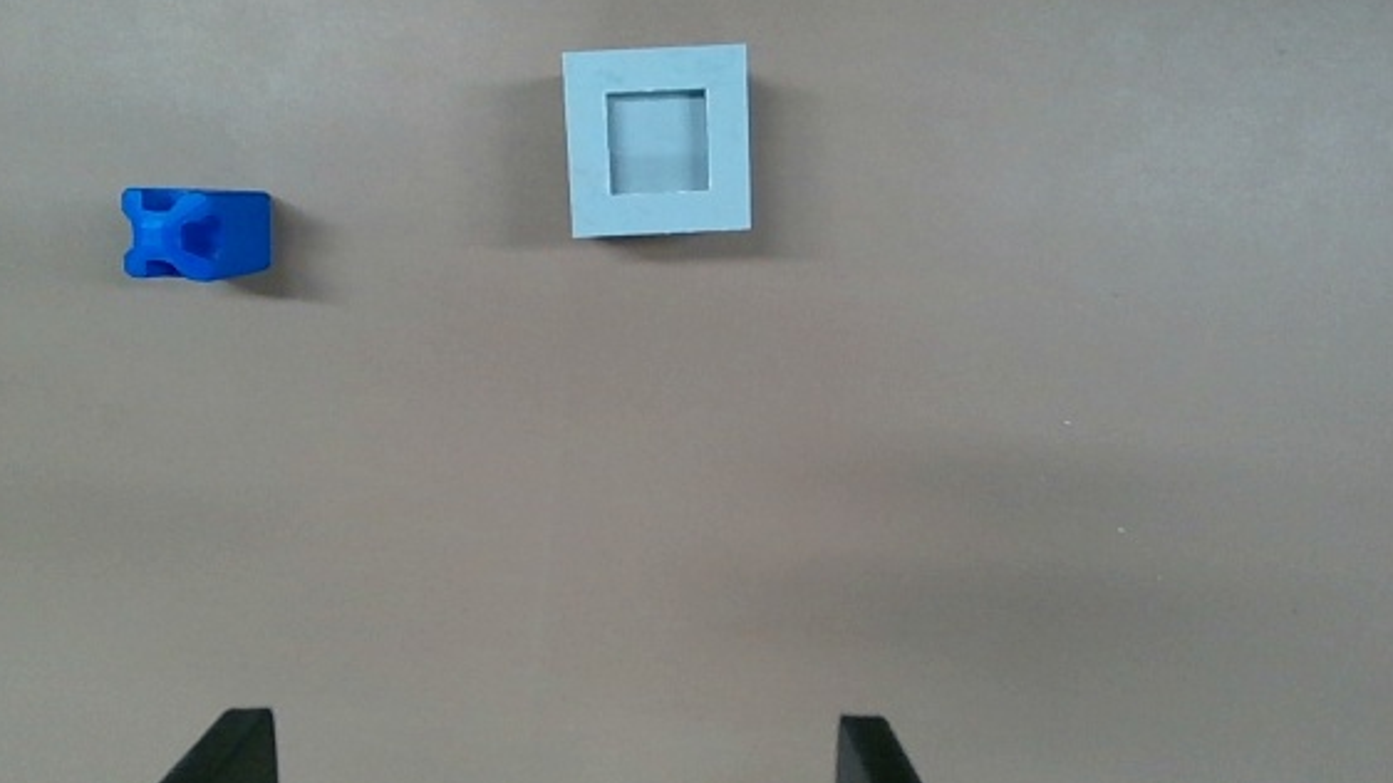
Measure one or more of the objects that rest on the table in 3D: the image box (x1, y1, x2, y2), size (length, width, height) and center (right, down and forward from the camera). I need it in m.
blue plastic block: [121, 186, 273, 280]; [0.049, 0.045, 0.095]; [-0.264, -0.086, 0.497] m

